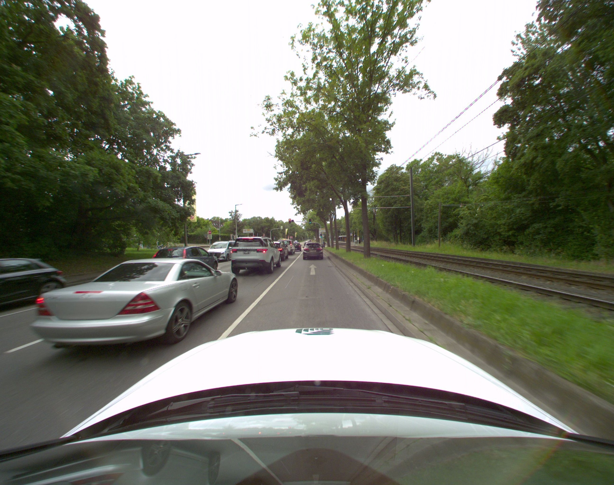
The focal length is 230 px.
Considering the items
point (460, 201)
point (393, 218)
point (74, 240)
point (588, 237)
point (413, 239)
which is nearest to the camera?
point (588, 237)

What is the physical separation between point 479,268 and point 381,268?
684 centimetres

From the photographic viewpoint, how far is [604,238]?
11376 mm

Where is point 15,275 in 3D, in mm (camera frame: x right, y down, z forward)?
(-7954, 909, 6189)

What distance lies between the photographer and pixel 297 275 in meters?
10.3

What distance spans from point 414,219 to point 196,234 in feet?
230

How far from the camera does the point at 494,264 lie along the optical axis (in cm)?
1292

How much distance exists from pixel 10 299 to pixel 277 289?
698cm

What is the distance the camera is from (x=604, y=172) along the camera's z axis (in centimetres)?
1090

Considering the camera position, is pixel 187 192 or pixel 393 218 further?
pixel 393 218

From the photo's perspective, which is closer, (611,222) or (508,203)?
(611,222)

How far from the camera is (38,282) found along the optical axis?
21.9ft

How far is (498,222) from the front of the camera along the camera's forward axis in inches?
784

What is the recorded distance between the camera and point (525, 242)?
685 inches

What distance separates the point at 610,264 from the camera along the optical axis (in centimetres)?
1007

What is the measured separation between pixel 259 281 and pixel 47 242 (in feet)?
44.9

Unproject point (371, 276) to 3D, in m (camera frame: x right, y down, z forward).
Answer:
(2.03, 1.20, 7.76)

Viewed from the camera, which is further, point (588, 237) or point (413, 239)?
point (413, 239)

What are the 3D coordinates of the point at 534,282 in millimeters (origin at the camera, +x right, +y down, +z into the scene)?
(7526, 1378, 7750)

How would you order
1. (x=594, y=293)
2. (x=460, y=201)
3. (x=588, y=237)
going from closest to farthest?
1. (x=594, y=293)
2. (x=588, y=237)
3. (x=460, y=201)

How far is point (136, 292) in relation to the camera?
10.0 feet

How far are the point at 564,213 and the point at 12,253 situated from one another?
35.2m

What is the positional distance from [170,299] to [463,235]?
27.6 meters
